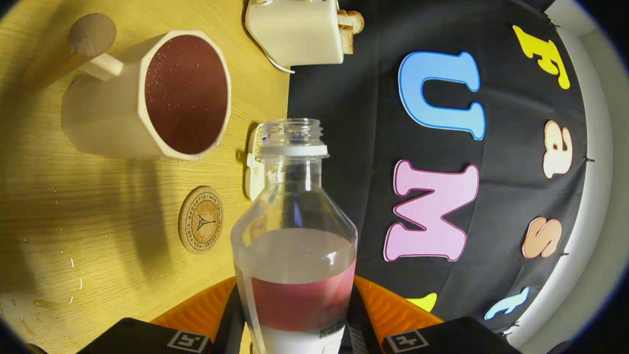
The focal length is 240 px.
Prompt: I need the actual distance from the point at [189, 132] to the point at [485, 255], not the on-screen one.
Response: Approx. 952 mm.

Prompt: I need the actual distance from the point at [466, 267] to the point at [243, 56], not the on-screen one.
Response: Approx. 971 mm.

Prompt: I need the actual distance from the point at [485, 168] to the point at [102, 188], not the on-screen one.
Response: Approx. 903 mm.

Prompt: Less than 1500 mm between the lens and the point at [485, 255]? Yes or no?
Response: Yes.

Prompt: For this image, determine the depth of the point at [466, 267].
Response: Approx. 686 mm.

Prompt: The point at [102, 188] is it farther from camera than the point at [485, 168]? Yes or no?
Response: No.

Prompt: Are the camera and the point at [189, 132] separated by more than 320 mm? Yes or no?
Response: No.

